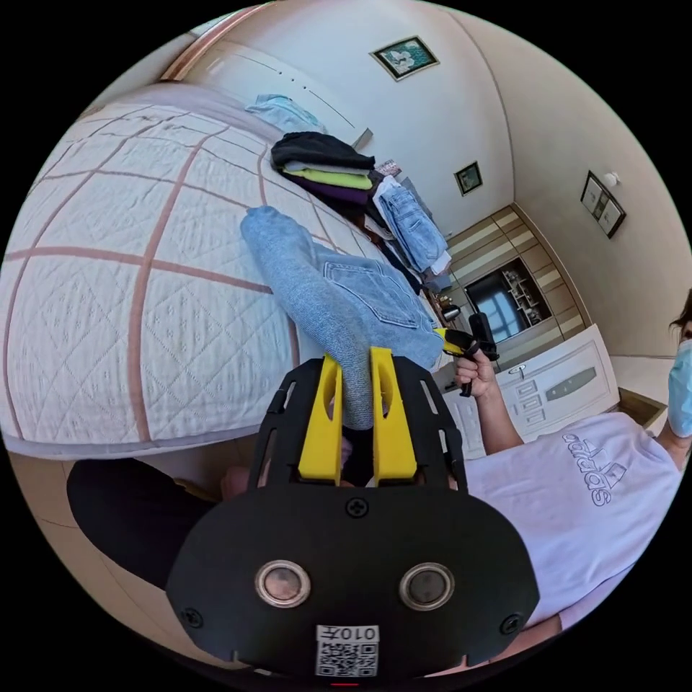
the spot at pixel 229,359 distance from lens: 9 in
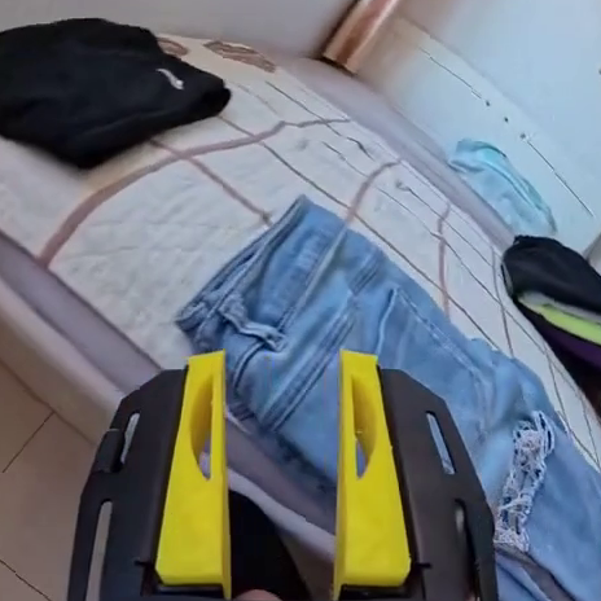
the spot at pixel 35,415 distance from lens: 29 in
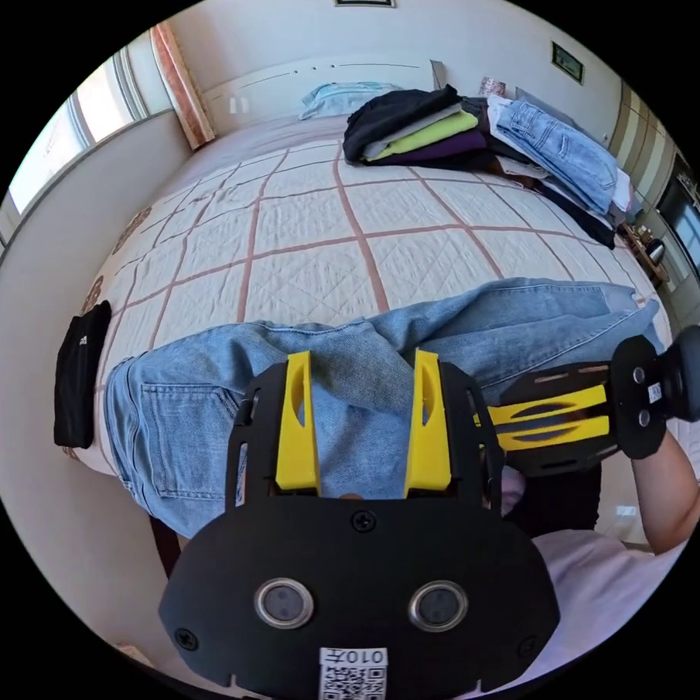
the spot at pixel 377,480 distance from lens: 8 in
